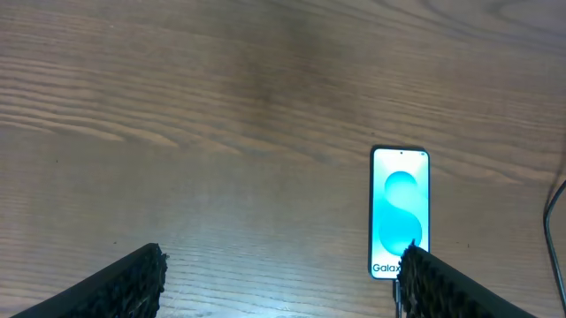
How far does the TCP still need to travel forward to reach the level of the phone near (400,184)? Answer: 9.1 inches.
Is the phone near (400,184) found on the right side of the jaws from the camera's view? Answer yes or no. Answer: Yes.
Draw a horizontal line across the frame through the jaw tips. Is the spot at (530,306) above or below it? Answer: Below.
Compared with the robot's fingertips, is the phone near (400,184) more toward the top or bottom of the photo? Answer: Top.
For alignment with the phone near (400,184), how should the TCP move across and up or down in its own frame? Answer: 5.5 inches to the right, 4.3 inches down.
